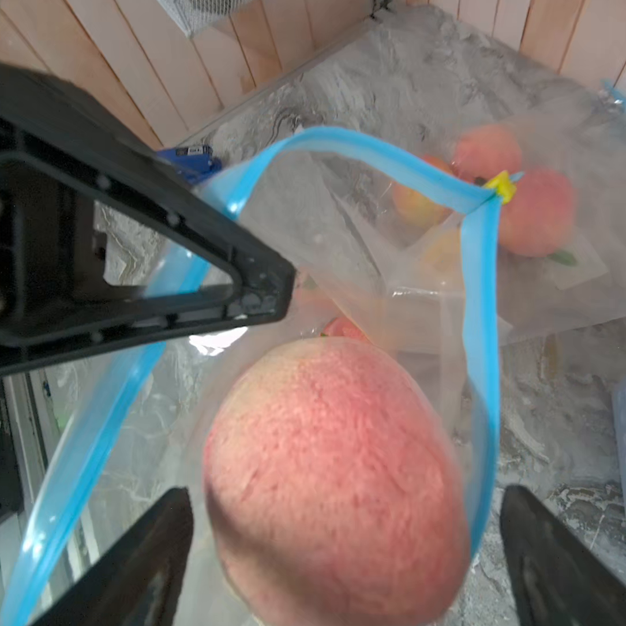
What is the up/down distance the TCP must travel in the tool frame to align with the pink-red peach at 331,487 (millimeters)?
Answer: Up 16 mm
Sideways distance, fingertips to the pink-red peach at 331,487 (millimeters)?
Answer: Left 4 mm
